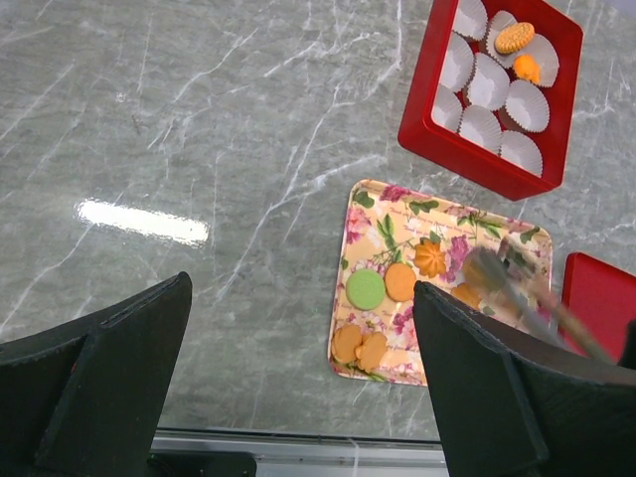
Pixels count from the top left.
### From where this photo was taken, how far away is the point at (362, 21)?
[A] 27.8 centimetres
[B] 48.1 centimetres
[B] 48.1 centimetres

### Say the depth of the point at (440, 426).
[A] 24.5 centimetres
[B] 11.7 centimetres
[B] 11.7 centimetres

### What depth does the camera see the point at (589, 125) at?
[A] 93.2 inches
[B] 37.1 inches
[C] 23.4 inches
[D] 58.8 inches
[C] 23.4 inches

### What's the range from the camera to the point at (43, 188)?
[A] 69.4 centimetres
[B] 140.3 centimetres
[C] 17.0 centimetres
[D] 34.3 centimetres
[D] 34.3 centimetres

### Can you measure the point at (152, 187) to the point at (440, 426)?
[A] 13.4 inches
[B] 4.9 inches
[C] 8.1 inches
[A] 13.4 inches

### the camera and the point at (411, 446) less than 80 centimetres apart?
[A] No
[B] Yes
[B] Yes

